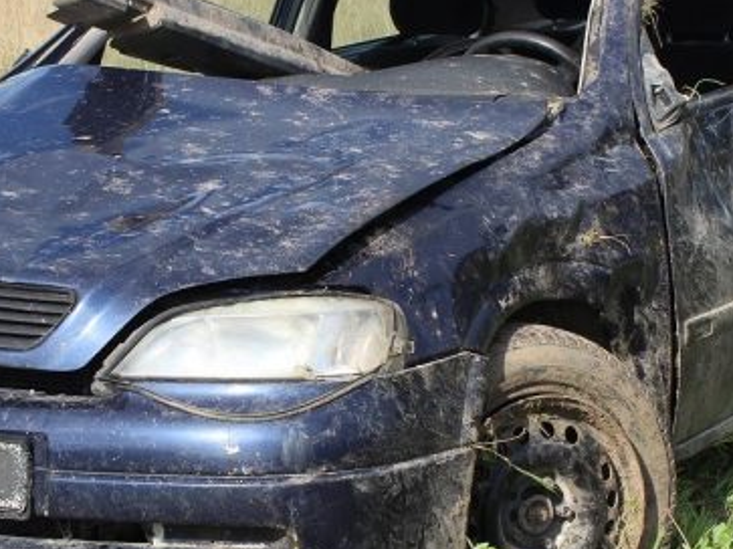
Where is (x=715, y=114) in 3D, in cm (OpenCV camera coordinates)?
(83, -38, 402)

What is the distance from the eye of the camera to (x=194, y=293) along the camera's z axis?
3.07m

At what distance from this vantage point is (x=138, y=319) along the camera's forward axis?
303cm

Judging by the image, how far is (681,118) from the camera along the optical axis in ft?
12.8

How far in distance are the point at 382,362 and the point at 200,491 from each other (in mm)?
399

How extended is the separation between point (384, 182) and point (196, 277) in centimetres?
48

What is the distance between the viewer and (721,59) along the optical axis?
4.78 meters

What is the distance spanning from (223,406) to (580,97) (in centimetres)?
125

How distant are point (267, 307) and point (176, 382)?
21 centimetres

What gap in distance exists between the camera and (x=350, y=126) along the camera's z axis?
12.2 ft

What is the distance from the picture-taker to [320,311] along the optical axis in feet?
10.0

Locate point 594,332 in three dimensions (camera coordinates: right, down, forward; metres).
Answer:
(0.49, 0.12, 3.65)

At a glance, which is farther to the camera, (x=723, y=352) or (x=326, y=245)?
(x=723, y=352)

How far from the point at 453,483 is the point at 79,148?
113 centimetres

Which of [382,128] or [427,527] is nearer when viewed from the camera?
[427,527]

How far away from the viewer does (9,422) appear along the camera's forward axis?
9.80 ft

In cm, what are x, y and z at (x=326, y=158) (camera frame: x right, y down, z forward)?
(-8, -24, 350)

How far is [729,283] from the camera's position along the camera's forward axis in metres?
3.94

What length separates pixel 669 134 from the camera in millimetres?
3857

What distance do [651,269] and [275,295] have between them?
1.01 meters
